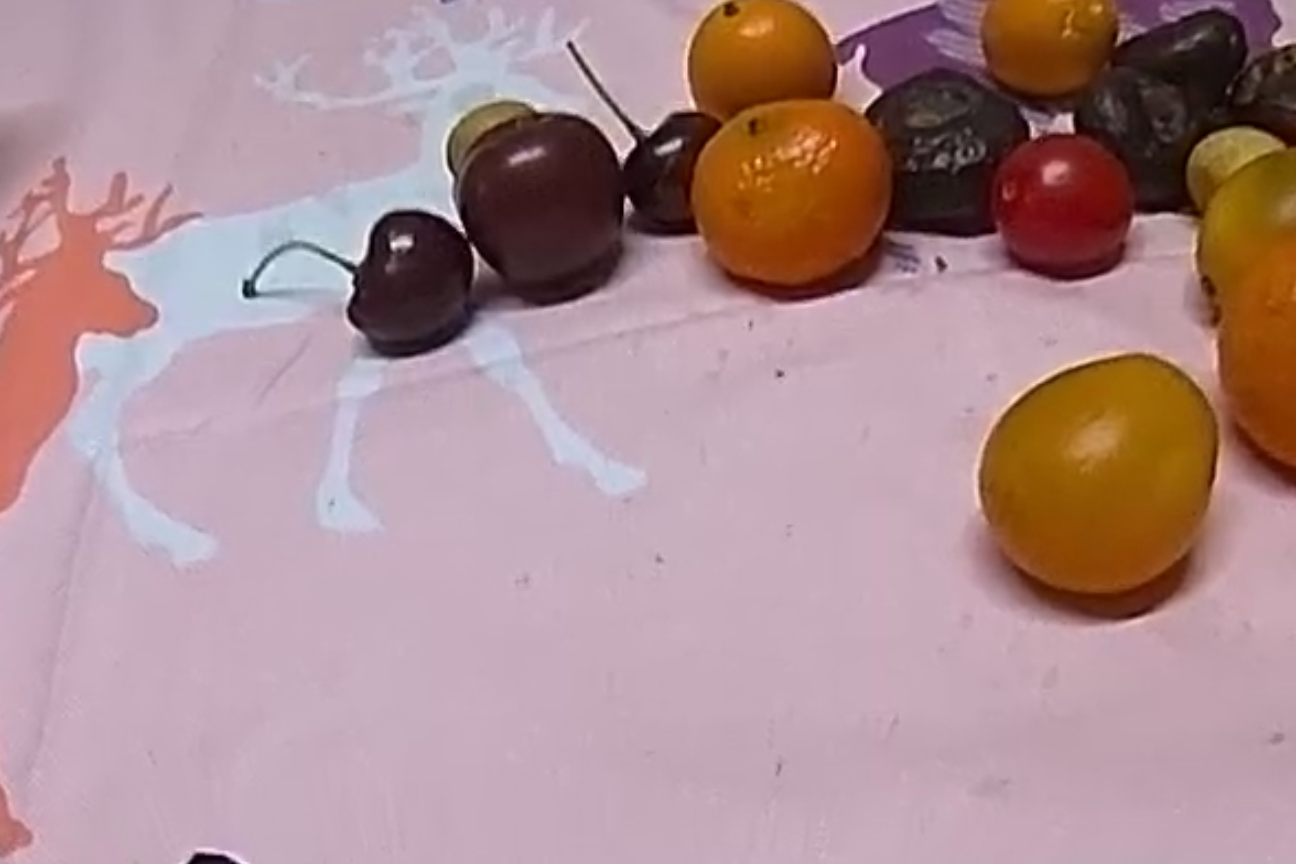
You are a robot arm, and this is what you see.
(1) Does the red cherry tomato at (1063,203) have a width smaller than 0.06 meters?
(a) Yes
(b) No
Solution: a
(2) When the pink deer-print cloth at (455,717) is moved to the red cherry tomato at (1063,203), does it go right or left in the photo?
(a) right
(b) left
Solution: a
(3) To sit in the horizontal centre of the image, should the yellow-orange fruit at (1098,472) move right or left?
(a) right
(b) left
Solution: b
